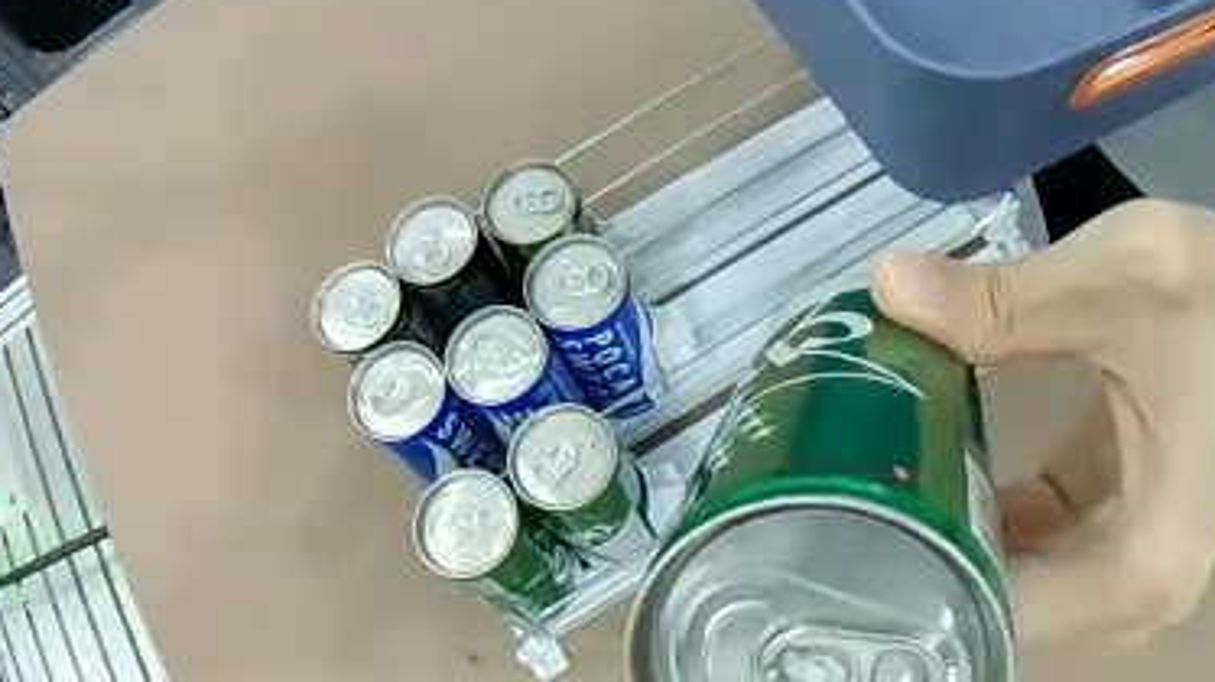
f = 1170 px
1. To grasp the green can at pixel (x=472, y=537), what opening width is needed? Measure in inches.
1.7 inches.
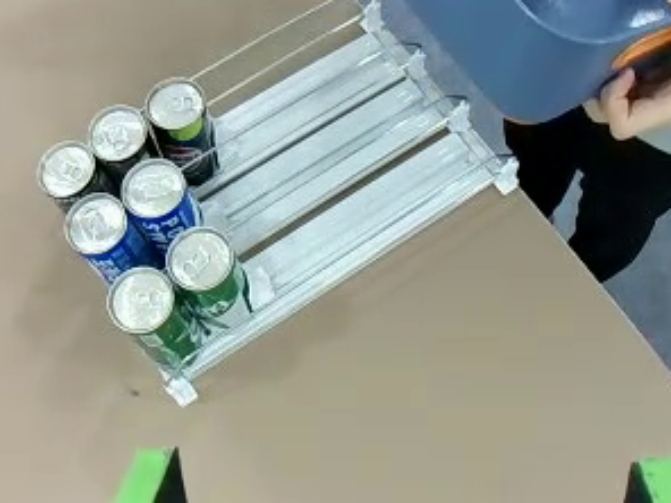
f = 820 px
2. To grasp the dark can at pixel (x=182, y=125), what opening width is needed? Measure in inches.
2.0 inches.
